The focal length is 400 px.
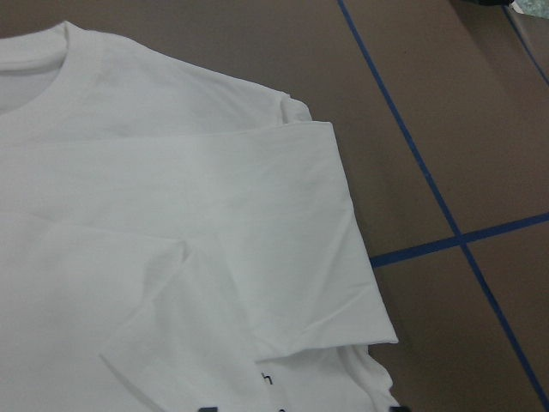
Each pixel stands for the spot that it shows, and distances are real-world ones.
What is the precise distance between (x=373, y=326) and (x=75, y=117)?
27.8cm

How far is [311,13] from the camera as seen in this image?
1.627 ft

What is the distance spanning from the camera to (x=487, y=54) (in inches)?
24.79

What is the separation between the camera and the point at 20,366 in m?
0.224

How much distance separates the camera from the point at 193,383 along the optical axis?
258 mm

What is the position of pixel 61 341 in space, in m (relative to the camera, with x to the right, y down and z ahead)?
(-0.128, 0.080, 0.238)

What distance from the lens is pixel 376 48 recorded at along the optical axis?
1.692ft

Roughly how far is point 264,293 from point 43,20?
0.296m

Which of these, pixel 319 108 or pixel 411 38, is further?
pixel 411 38

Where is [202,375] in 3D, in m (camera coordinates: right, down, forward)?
(-0.048, 0.110, 0.261)

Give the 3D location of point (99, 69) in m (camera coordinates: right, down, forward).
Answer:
(-0.149, -0.117, 0.337)

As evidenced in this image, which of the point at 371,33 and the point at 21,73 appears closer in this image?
the point at 21,73

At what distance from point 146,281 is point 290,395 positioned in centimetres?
12.7

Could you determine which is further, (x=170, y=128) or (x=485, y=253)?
(x=485, y=253)

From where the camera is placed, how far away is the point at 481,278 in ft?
1.319

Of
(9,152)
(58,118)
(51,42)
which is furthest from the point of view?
(51,42)

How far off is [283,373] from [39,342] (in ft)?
0.514

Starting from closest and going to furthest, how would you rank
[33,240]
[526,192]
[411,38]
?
[33,240], [526,192], [411,38]

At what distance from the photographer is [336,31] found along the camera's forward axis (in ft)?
1.636

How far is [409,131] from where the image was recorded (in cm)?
46.4

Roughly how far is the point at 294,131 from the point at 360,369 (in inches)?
8.50

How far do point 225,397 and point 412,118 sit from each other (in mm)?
373

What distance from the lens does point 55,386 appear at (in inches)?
8.92
